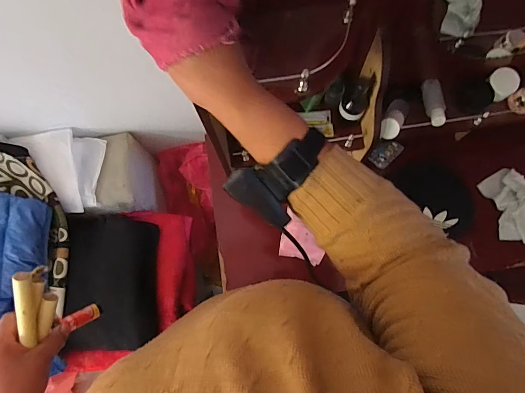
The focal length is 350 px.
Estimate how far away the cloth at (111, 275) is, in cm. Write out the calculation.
Opposite edges: (111, 214), (111, 351)
True span: about 28.3 cm
Apparent span = 351 - 214 = 137 px
Depth = focal length * true span / apparent span = 350 * 28.3 / 137 = 72.3 cm
